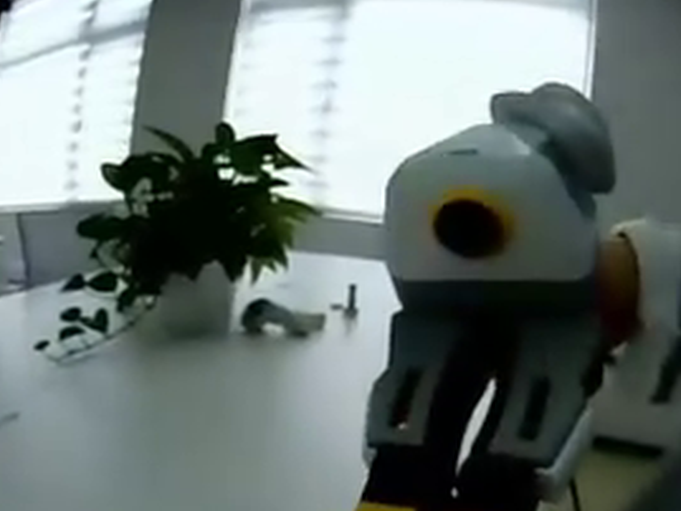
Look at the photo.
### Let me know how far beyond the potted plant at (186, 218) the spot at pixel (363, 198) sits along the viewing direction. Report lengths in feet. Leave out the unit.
5.7

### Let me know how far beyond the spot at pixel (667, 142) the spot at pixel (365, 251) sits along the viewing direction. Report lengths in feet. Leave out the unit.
1.7

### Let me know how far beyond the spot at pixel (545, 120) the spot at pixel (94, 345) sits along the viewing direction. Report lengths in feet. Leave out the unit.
2.0

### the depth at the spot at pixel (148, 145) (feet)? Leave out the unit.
9.6

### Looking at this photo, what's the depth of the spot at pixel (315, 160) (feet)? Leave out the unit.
8.8

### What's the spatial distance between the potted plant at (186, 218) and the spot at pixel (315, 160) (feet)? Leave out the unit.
6.1

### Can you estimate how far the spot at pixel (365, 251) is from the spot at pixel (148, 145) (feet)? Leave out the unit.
4.7

